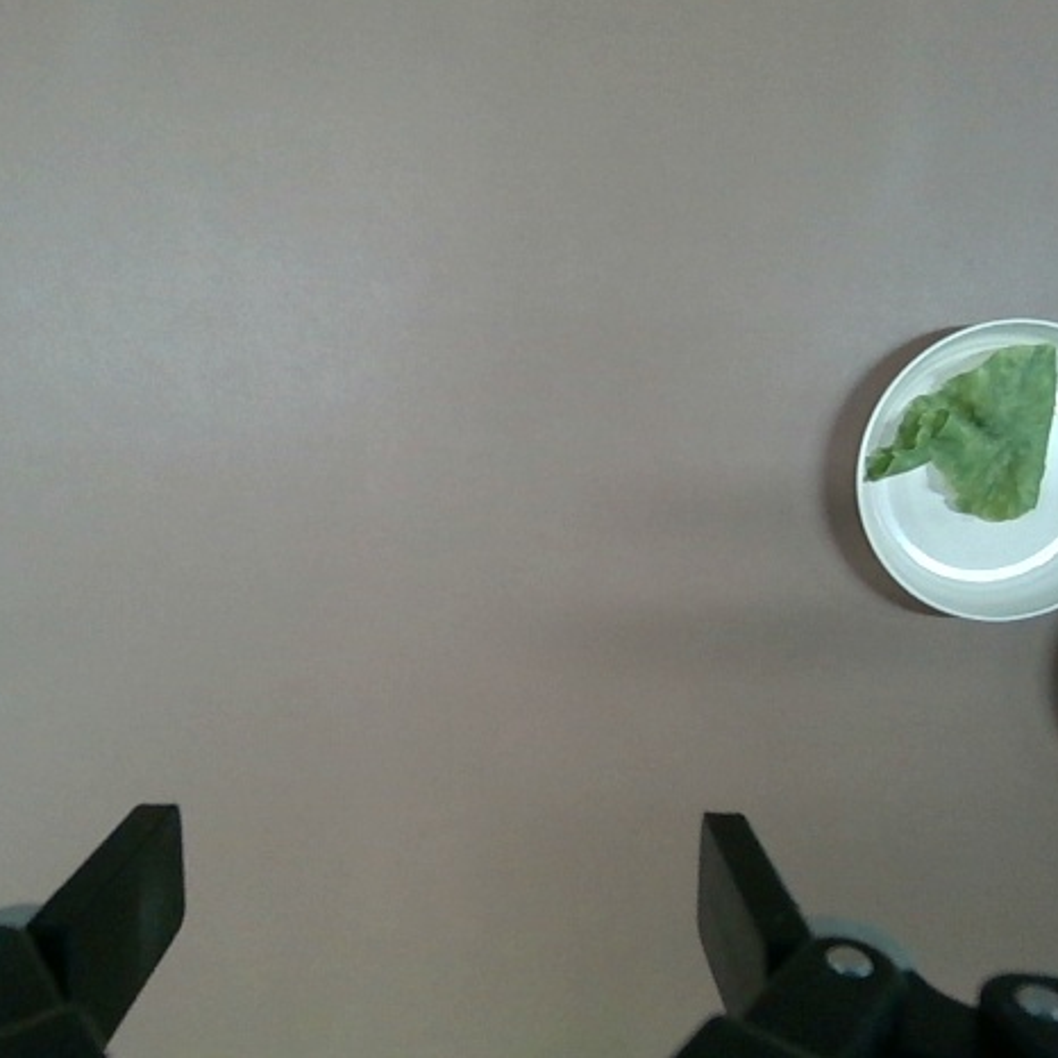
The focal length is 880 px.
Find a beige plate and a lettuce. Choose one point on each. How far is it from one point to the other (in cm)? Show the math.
Beige plate: pixel (1002, 561), depth ≈ 59.6 cm
Lettuce: pixel (986, 427), depth ≈ 57.5 cm
Difference across the image ≈ 9.2 cm
Depth difference = 59.6 - 57.5 = 2.1 cm
Distance = sqrt(difference across the image^2 + depth difference^2) = sqrt(9.2^2 + 2.1^2) = 9.4 cm
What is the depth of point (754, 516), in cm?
59.9
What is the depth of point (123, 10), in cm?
55.3
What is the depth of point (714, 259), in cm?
57.5
